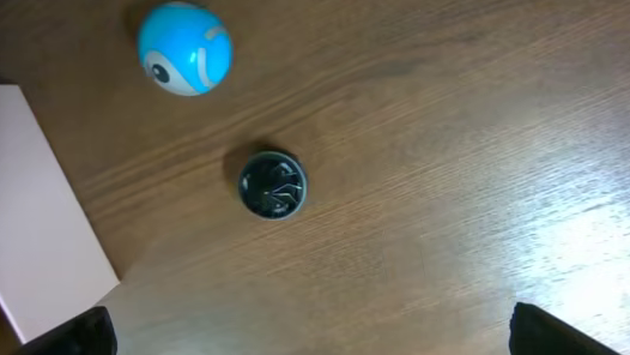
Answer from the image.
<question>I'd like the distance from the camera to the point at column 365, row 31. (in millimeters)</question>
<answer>Around 282 mm.</answer>
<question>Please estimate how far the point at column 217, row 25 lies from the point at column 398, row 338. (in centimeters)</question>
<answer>~28.6 cm</answer>
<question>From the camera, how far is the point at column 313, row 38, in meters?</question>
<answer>The depth is 0.285 m.</answer>
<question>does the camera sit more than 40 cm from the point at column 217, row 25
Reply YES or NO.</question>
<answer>NO</answer>
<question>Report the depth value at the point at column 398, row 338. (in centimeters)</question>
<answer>Depth: 33.5 cm.</answer>
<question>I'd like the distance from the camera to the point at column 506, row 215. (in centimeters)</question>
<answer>I'd say 30.5 cm.</answer>
